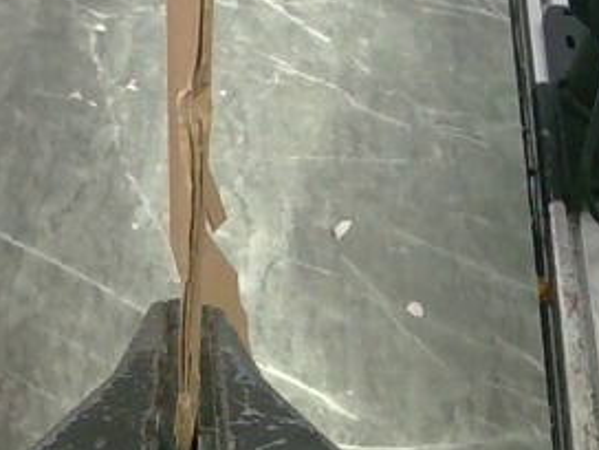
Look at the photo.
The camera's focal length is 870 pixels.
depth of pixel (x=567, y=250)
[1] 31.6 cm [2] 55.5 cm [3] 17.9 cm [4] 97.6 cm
[2]
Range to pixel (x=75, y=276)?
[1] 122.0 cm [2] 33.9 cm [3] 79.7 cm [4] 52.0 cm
[4]
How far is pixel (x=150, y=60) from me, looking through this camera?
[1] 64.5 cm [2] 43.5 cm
[1]
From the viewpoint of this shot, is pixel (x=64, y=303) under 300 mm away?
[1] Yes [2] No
[2]
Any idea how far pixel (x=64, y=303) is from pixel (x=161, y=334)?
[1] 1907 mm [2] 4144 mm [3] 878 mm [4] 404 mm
[4]
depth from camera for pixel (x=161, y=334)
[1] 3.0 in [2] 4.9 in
[2]
